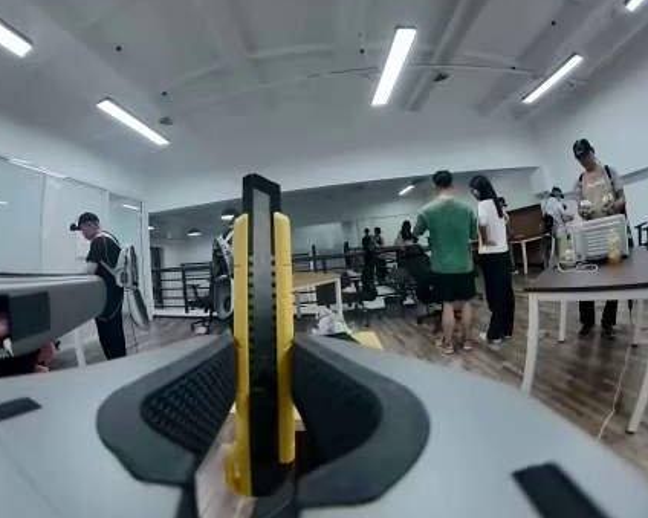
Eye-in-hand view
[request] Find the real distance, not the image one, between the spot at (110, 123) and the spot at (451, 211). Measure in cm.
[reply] ~459 cm
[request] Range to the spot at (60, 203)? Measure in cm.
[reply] ~166 cm
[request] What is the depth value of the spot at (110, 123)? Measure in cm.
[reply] ~217 cm
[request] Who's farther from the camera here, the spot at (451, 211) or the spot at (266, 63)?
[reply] the spot at (266, 63)
